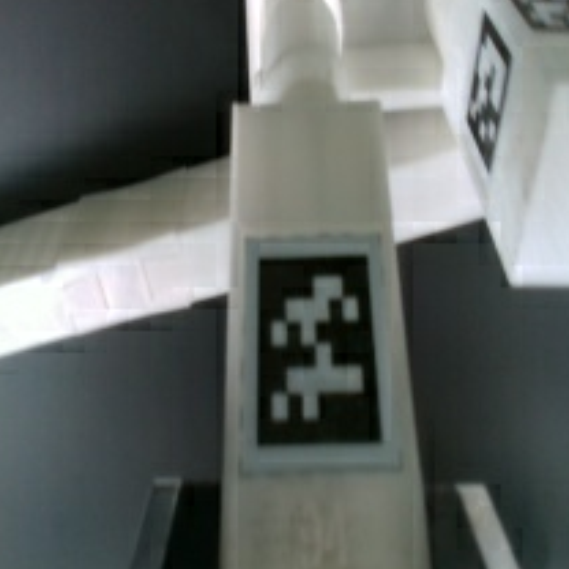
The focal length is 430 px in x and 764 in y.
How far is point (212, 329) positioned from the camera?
0.774ft

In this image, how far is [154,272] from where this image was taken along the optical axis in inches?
7.19

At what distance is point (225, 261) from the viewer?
0.598ft

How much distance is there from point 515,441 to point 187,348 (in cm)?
20.5

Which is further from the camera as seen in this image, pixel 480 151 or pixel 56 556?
pixel 56 556

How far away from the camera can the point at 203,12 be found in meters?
0.176

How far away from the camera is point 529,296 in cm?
23.2

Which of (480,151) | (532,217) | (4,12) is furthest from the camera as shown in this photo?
(4,12)

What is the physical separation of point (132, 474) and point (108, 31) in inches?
6.38

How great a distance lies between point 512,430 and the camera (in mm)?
269

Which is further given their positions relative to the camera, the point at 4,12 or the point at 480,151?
the point at 4,12

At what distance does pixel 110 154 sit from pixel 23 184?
4.3cm

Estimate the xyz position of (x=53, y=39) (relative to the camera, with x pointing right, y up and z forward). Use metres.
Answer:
(-0.095, 0.056, 0.178)

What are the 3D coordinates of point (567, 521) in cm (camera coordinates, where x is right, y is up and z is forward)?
(20.0, -9.4, 30.4)

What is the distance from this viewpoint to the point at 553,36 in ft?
0.350

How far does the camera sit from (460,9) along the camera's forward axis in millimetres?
143

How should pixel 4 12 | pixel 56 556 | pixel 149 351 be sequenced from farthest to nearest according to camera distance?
pixel 56 556
pixel 149 351
pixel 4 12

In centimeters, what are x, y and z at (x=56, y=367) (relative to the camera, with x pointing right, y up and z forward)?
(-12.7, -2.6, 24.2)

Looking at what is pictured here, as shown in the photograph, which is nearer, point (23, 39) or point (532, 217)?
point (532, 217)

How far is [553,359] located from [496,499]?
73mm

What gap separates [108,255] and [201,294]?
0.127 feet

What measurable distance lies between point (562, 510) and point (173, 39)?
0.996 feet

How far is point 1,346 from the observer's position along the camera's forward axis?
0.641ft
